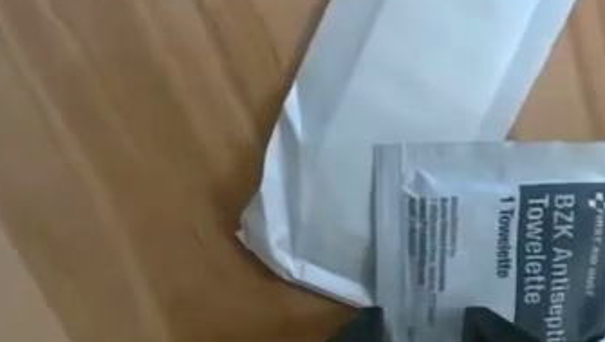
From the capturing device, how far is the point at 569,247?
0.365 ft

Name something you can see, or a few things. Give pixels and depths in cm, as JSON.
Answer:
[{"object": "long plain white wrapper", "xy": [437, 67], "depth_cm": 10.7}]

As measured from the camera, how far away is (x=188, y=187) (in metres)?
0.108

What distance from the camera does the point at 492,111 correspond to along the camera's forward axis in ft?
0.357

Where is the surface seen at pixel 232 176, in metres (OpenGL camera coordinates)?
(-0.012, -0.001, -0.108)

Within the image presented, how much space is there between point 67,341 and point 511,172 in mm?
89

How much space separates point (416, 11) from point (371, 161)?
0.092 ft

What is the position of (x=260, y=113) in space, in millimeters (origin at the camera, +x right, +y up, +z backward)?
(-7, 10, -107)

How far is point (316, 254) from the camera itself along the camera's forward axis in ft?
0.361

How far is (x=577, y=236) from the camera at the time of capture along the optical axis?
11.1 cm

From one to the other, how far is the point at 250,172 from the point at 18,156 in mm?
38

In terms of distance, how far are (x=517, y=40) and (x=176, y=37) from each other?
0.061 meters

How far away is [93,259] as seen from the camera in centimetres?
10.8

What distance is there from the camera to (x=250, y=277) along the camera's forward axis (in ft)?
0.363

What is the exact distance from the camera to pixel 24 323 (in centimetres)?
10.9
